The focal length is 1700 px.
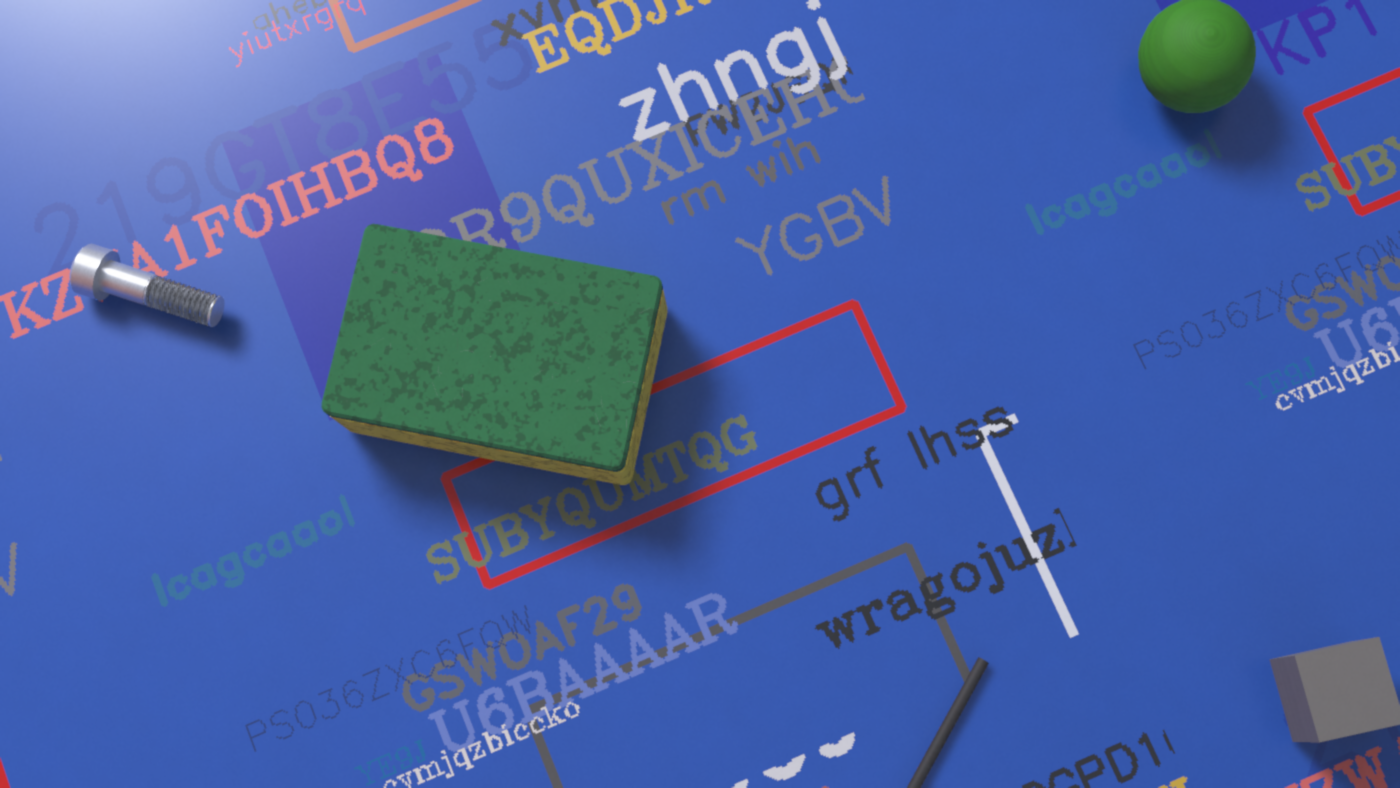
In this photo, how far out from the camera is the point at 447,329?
1.872 ft

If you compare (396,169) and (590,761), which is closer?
(590,761)

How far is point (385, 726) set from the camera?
582 mm

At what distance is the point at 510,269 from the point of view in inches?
22.59

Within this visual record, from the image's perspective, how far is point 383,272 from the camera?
57.5cm

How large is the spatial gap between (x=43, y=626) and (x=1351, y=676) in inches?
17.32

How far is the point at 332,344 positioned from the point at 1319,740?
0.359m

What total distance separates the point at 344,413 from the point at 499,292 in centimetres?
6.5

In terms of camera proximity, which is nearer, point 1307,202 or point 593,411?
point 593,411

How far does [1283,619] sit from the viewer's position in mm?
578

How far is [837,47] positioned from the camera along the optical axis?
62.4cm

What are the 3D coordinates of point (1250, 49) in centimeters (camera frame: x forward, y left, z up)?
(58.5, -18.9, 11.8)

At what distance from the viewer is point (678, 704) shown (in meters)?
0.580

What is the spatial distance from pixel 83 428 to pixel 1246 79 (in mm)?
426

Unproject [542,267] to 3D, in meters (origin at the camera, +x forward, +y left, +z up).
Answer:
(0.574, 0.053, 0.043)

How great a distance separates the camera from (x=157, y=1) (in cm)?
63.8
